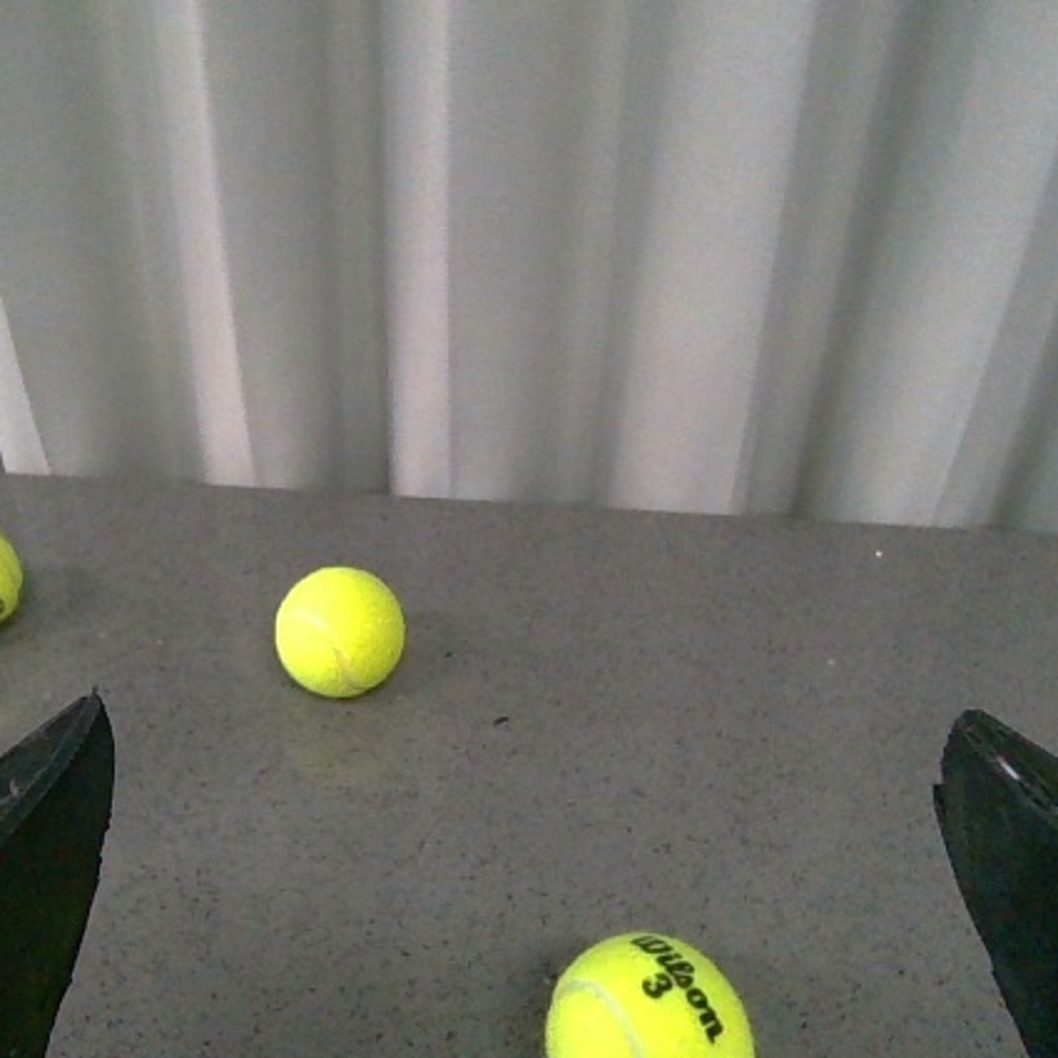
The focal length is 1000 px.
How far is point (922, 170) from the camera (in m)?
0.605
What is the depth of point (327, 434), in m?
0.736
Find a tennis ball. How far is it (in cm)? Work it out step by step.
Pixel: (650, 1024)
Endpoints: (548, 1013), (745, 1013)
Size in pixels = 745 − 548 = 197 px
Actual size ≈ 6.4 cm
Distance from the camera = focal length × actual size / size in pixels = 1000 × 6.4 / 197 = 32.5 cm
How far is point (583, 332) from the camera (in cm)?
68.6
